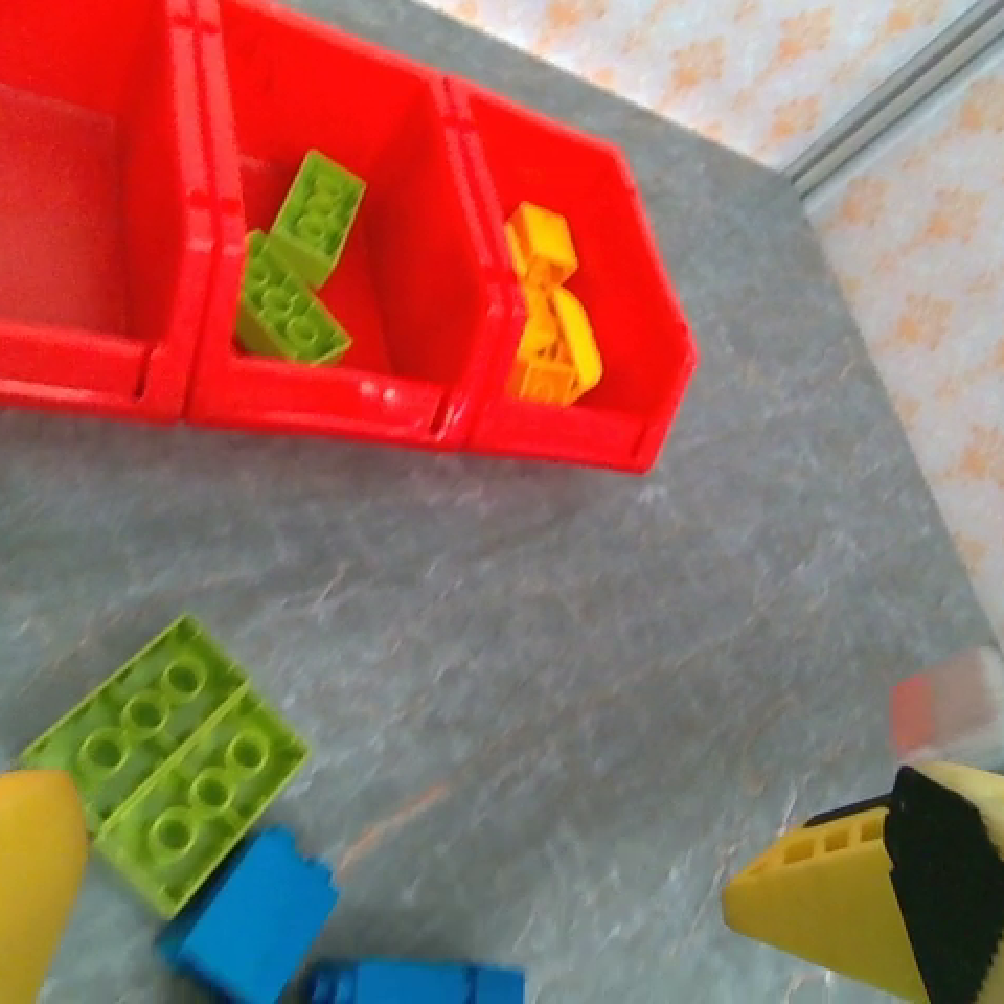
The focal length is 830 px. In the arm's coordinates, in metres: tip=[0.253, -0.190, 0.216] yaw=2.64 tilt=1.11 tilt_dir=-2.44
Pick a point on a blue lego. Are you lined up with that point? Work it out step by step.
Blue lego: at (243, 936)
Spot straight below the gripper: (78, 922)
Offset right in the picture ≈ 0.040 m
Offset up in the picture ≈ -0.003 m
Picture right, in the arm's axes = (cos(yaw), sin(yaw)) = (cos(2.64), sin(2.64)) = (-0.877, 0.481)
Picture up, in the arm's axes = (-sin(yaw), cos(yaw)) = (-0.481, -0.877)
Move = offset right × picture right + offset up × picture up = 0.040 × (-0.877, 0.481) + (-0.003) × (-0.481, -0.877) = (-0.034, 0.022) m
New position = tip + move = (0.253, -0.190) + (-0.034, 0.022) = (0.219, -0.168) m
Length of the move = √((-0.034)² + 0.022²) = 0.040 m
Lined up (within 0.02 m)? 0.040 ≥ 0.02, so no
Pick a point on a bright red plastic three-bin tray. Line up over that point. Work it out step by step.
Bright red plastic three-bin tray: at (44, 176)
Spot straight below the gripper: (78, 922)
Offset right in the picture ≈ -0.077 m
Offset up in the picture ≈ 0.268 m
Picture right, in the arm's axes = (cos(yaw), sin(yaw)) = (cos(2.64), sin(2.64)) = (-0.877, 0.481)
Picture up, in the arm's axes = (-sin(yaw), cos(yaw)) = (-0.481, -0.877)
Move = offset right × picture right + offset up × picture up = -0.077 × (-0.877, 0.481) + 0.268 × (-0.481, -0.877) = (-0.061, -0.272) m
New position = tip + move = (0.253, -0.190) + (-0.061, -0.272) = (0.192, -0.462) m
Length of the move = √((-0.061)² + (-0.272)²) = 0.279 m
Lined up to begin with (within 0.02 m)? 0.279 ≥ 0.02, so no
